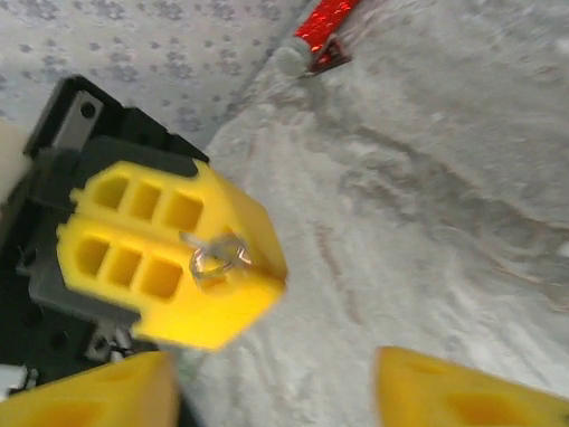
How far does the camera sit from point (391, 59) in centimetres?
49.7

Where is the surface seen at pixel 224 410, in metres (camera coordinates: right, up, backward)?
(-0.057, -0.187, -0.413)

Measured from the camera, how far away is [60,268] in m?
0.122

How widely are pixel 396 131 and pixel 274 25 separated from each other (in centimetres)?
40.2

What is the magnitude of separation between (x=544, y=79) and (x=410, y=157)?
122 millimetres

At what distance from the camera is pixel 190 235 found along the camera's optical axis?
11.9 cm

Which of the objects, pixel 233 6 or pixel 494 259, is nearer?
pixel 494 259

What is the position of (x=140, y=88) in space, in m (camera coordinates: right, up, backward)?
(-0.220, 0.190, -0.654)

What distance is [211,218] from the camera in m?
0.119

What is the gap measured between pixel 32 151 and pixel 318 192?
345 mm

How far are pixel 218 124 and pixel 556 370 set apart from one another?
22.94 inches

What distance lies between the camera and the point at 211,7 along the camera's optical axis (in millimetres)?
670

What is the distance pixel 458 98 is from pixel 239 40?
1.394ft

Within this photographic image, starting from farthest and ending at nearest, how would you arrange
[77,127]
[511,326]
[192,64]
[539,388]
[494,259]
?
1. [192,64]
2. [494,259]
3. [511,326]
4. [539,388]
5. [77,127]

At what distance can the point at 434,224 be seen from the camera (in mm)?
363

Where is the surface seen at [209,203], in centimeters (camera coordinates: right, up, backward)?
(-2.1, 0.3, -12.0)

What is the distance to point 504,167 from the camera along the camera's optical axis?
0.346 m

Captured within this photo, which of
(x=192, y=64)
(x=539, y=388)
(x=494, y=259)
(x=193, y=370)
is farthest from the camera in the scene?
(x=192, y=64)

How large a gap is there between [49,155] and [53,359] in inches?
2.77

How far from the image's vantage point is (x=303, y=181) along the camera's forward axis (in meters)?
0.496

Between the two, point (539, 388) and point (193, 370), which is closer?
point (539, 388)

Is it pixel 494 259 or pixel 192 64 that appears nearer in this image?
pixel 494 259

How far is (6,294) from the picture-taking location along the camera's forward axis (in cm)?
13.2
